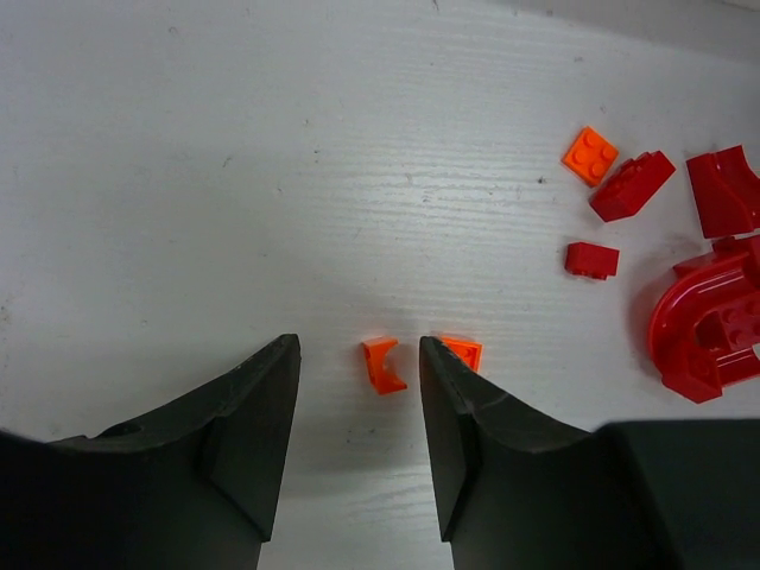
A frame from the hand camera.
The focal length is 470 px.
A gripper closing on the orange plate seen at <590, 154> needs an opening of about 1.7 centimetres.
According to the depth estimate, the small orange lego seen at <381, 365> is 15.3 centimetres from the camera.
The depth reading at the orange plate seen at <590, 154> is 16.9 centimetres.
